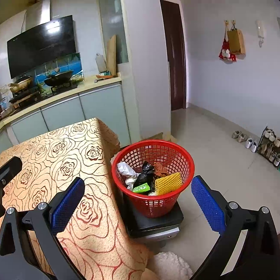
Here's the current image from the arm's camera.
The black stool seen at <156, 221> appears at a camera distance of 14.1 in.
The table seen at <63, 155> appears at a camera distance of 15.0 in.
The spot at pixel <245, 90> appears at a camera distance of 48.0 in.
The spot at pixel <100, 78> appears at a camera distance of 42.9 in.
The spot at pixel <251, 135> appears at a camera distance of 51.9 in.
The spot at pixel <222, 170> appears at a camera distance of 41.9 in.
